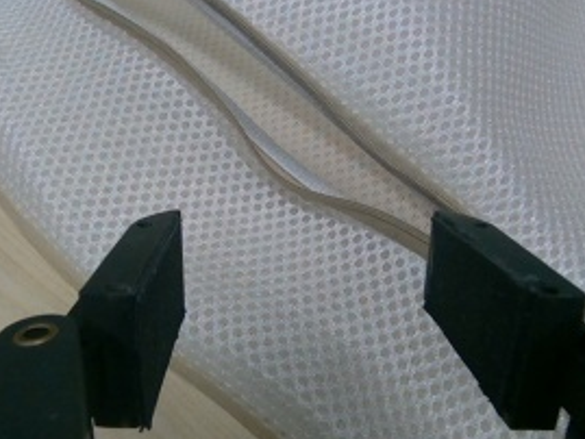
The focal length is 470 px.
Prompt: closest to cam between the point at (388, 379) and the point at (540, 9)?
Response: point at (388, 379)

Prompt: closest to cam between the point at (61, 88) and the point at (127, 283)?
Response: point at (127, 283)

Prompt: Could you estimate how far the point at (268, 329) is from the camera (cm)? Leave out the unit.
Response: 13.6

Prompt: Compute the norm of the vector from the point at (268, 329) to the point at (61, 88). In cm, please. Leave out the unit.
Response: 11.3

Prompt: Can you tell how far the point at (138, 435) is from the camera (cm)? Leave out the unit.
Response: 12.6

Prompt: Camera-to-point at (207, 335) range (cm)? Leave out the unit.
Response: 13.4

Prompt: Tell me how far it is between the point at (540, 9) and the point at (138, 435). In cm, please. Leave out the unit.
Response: 20.6

